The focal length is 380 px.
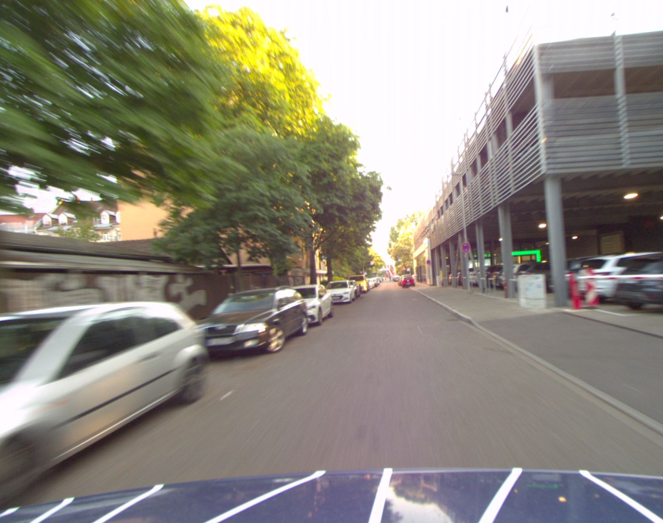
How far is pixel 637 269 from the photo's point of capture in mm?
8704

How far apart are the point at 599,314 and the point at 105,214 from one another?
11.5 m

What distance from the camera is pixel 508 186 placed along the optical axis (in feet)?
50.3

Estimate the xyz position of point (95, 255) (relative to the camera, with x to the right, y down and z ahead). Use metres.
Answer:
(-6.91, -0.13, 12.83)

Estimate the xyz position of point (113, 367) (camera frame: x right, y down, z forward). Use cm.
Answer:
(-223, 113, 438)

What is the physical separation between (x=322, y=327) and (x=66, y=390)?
409 inches

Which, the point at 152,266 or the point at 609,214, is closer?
the point at 152,266

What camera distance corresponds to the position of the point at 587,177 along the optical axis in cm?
1549

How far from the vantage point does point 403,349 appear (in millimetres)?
8285

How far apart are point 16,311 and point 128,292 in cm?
315

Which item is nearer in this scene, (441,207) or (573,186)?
(573,186)

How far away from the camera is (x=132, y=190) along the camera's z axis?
823cm

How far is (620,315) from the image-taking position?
9372 mm

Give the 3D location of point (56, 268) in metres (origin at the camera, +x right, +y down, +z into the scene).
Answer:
(-5.77, 0.17, 9.25)

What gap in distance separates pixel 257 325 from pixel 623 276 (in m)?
9.57

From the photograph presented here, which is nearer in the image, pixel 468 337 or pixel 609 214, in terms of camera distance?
pixel 468 337

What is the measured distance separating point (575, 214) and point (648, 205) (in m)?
5.26

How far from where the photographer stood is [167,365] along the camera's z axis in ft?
16.2

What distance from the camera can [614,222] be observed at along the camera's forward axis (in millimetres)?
29518

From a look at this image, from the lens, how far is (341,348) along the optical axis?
29.8 ft

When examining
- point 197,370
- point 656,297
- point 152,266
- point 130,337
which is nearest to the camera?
point 130,337

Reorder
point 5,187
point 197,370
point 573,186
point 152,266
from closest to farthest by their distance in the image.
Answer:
point 197,370, point 5,187, point 152,266, point 573,186

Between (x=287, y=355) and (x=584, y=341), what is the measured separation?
645 cm
